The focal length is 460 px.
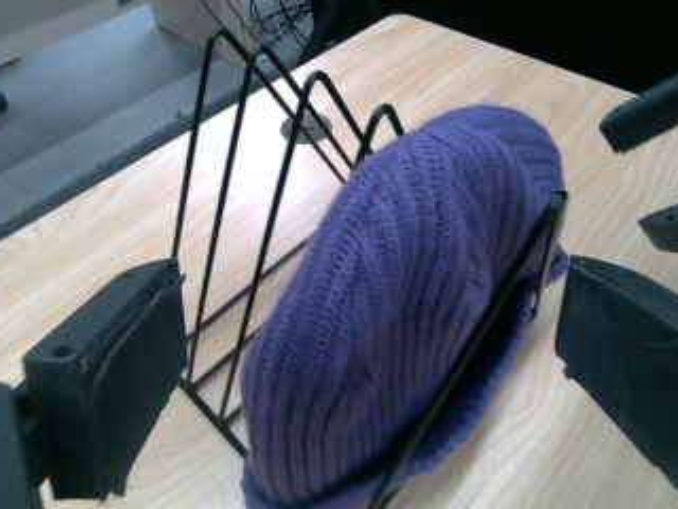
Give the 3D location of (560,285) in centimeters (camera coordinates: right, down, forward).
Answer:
(15.2, 2.1, 32.0)

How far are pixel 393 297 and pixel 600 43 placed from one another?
131.3 centimetres

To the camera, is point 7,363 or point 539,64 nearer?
point 7,363

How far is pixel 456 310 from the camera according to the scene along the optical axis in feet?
0.494

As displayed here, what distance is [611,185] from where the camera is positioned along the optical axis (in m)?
0.381

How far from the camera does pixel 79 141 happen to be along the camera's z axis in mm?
1348

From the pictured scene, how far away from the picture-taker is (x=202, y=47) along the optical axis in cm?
164.3

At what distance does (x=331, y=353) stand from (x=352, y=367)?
0.033ft

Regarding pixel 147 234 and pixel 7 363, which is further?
pixel 147 234

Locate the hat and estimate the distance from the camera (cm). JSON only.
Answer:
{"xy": [403, 308], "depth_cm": 14.3}

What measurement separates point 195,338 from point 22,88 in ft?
5.637

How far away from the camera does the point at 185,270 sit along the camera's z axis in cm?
33.5

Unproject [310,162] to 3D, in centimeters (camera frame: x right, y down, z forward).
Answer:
(-2.6, -8.1, 40.6)

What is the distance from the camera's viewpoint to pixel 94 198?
15.12 inches

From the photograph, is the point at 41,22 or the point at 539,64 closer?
the point at 539,64

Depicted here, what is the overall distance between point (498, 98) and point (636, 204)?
6.55 inches

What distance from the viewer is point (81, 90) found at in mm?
1511

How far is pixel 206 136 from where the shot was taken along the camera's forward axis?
43.1cm
